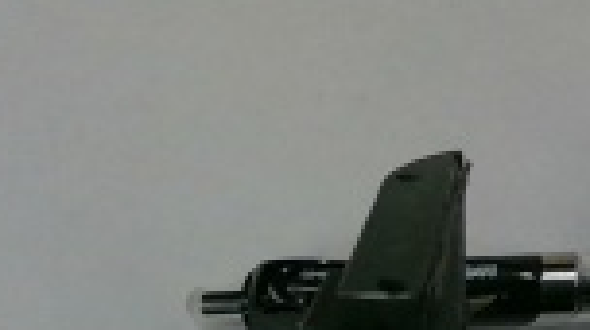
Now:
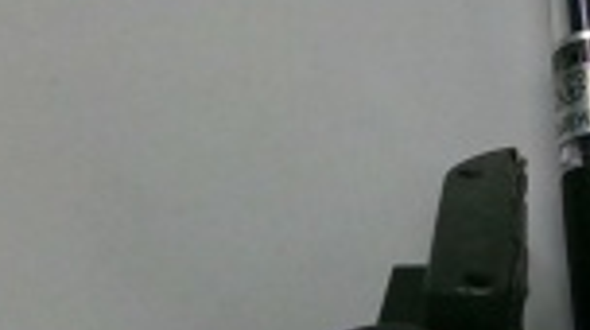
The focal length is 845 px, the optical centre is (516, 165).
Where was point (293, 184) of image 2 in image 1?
out of view
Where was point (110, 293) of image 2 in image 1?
[535, 146]
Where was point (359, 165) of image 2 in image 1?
out of view
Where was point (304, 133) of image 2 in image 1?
out of view
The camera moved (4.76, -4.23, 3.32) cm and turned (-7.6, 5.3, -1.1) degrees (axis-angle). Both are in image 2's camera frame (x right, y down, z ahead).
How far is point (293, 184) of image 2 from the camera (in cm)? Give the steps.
Same point in image 1: out of view, so can't triangulate
Estimated depth ≈ 12.4 cm
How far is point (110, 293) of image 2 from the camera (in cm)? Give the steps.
Same point in image 1: (535, 146)
Lens distortion: small
Without the rotation = (535, 146) rotated by (7.6, -5.3, 1.1) degrees = (458, 32)
Parallax in x = 458 − 110 = 348 px
Pixels from centre = 458 − 516 = -58 px
Depth = (focal length × move right − pixels from centre × move ahead) / parallax = (845 × 4.76 − (-58) × 3.32) / 348 = (4022.2 − (-192.56)) / 348 = 4214.76 / 348 = 12.1 cm
